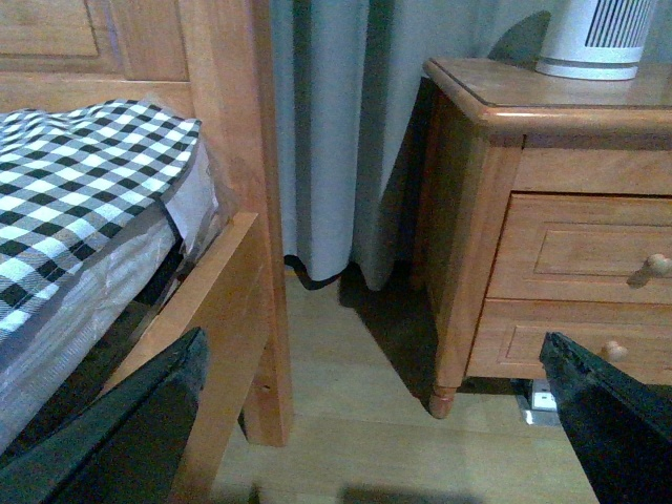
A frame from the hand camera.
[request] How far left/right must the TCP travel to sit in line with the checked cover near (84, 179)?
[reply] 6.4 inches to the left
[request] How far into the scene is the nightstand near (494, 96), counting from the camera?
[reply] About 16.8 inches
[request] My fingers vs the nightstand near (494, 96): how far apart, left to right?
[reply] 6.1 inches to the right
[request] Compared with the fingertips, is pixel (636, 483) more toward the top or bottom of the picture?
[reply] Bottom
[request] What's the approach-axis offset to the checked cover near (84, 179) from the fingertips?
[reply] About 6.5 inches
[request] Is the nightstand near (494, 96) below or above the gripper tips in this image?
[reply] Above
